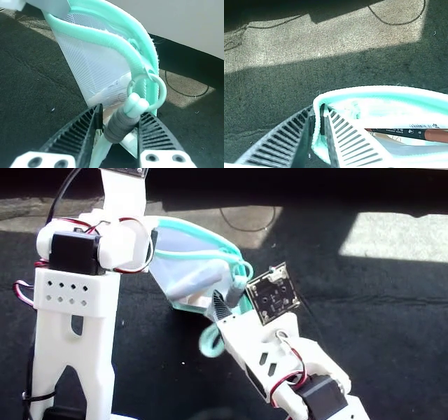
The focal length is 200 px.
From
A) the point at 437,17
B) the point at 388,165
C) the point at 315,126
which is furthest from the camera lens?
the point at 437,17

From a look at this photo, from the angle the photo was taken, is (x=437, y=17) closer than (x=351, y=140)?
No

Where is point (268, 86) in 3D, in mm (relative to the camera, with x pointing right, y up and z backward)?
(-87, -3, -258)

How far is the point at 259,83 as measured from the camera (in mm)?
257

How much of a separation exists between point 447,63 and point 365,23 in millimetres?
115

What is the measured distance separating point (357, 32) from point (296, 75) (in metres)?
0.096

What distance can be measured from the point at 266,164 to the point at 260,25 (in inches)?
8.37

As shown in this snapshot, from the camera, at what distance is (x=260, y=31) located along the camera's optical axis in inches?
9.96

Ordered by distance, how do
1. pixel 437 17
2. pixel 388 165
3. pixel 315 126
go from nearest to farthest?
pixel 388 165 → pixel 315 126 → pixel 437 17

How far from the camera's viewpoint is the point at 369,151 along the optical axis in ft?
0.290

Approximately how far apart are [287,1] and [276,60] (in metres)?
0.077

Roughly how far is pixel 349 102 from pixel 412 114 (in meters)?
0.041

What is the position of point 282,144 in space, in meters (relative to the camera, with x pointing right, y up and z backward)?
(-0.024, -0.028, -0.092)

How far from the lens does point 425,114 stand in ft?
0.432

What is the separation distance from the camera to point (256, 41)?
254 millimetres

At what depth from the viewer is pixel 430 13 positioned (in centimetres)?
25.0

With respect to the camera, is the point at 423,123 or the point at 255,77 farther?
the point at 255,77

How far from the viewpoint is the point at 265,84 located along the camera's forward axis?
10.14 inches

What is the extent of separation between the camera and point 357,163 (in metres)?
0.084

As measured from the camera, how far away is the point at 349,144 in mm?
94

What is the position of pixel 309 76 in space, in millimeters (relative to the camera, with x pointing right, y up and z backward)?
(-34, 9, -258)

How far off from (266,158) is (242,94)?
199 mm

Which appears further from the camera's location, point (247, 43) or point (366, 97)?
point (247, 43)
